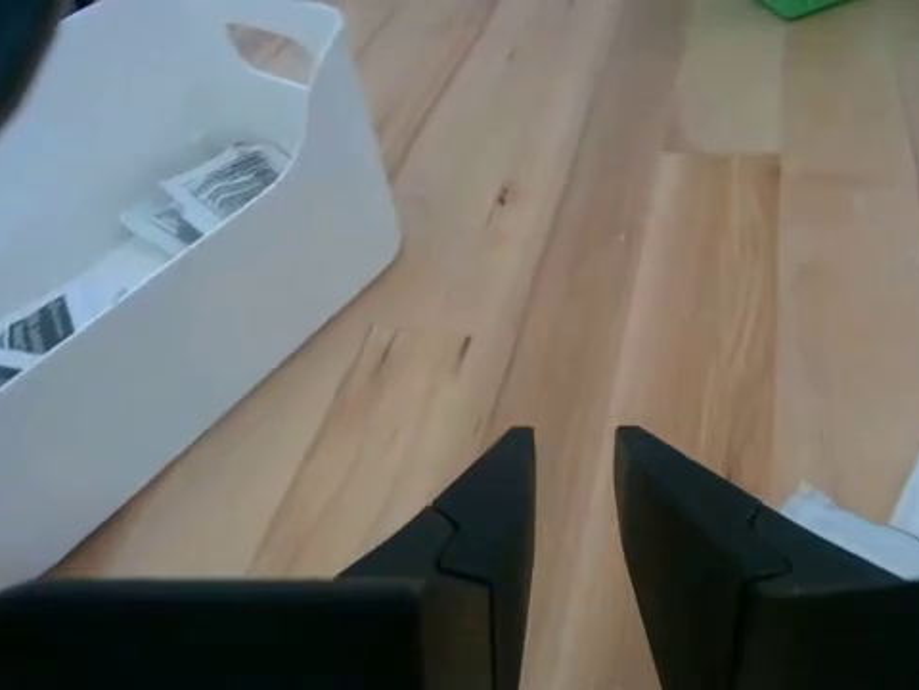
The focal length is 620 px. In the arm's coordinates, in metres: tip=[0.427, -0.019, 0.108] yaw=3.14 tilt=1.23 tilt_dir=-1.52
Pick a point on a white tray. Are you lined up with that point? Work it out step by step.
White tray: pixel (148, 94)
Going straight down, the gripper lands at: (600, 613)
Offset right in the image ≈ -0.168 m
Offset up in the image ≈ 0.203 m
Image right, in the arm's axes = (cos(yaw), sin(yaw)) = (cos(3.14), sin(3.14)) = (-1.000, 0.002)
Image up, in the arm's axes = (-sin(yaw), cos(yaw)) = (-0.002, -1.000)
Move = offset right * image right + offset up * image up = -0.168 * (-1.000, 0.002) + 0.203 * (-0.002, -1.000) = (0.168, -0.203) m
Target = tip + move = (0.427, -0.019) + (0.168, -0.203) = (0.595, -0.222) m
Length of the move = sqrt(0.168^2 + (-0.203)^2) = 0.264 m
Lined up (within 0.02 m)? 0.264 >= 0.02, so no
